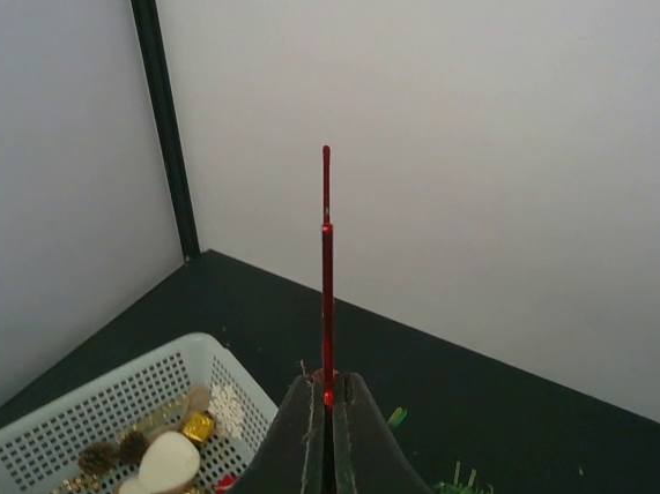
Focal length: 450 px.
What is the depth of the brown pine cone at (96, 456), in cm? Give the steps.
Physical size ≈ 3.9 cm
Endpoints: (96, 443), (96, 474)
Size in the image = 474 − 443 = 31 px
Distance from the camera = focal length × physical size / size in the image = 450 × 3.9 / 31 = 56.6 cm
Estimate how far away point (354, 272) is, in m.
0.848
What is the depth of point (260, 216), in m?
0.903
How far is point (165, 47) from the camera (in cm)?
80.1
